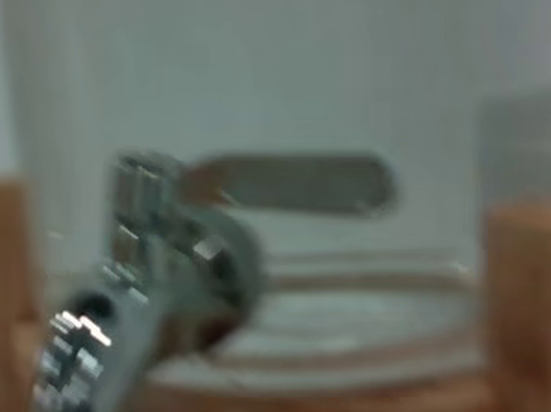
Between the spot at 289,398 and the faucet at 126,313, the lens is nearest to the faucet at 126,313.
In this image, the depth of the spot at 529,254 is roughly 23.3 centimetres.
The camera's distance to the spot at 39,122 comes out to 26.4 centimetres.
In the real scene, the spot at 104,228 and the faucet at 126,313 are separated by 3.0 centimetres, point to point.
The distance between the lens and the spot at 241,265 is 24.8 centimetres.
